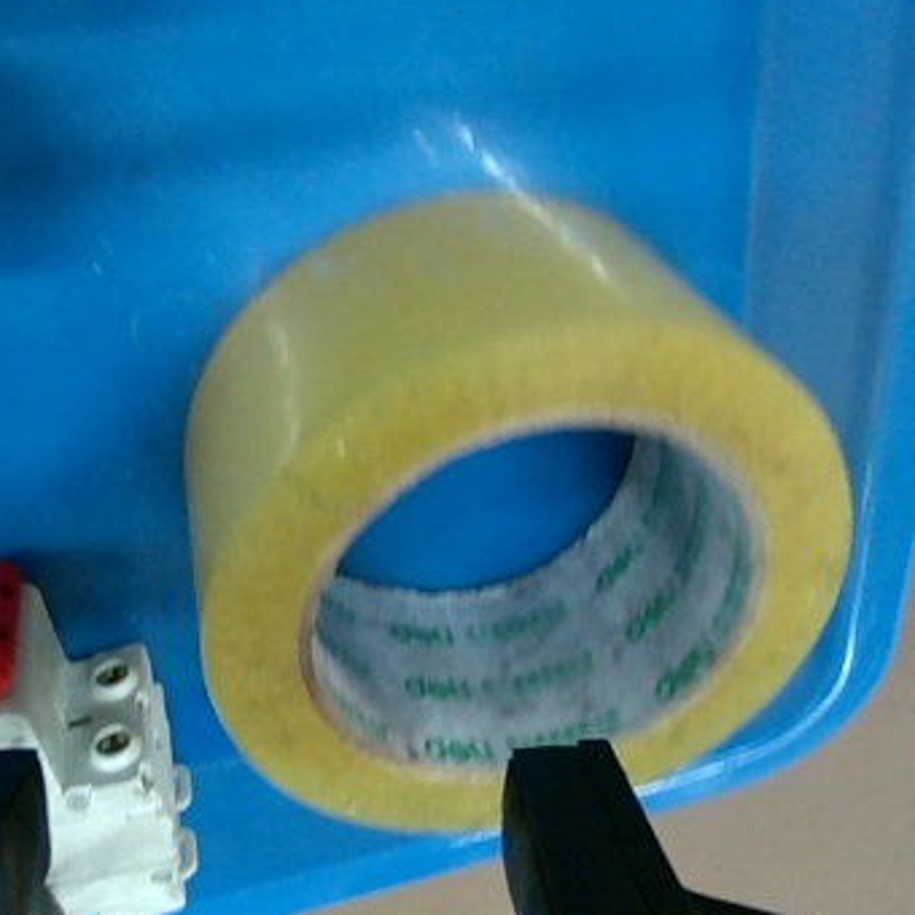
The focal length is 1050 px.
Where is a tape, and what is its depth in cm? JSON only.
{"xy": [461, 326], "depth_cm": 14.8}
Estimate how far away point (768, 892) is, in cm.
33.8
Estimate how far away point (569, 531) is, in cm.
22.9
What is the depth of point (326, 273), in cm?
17.3
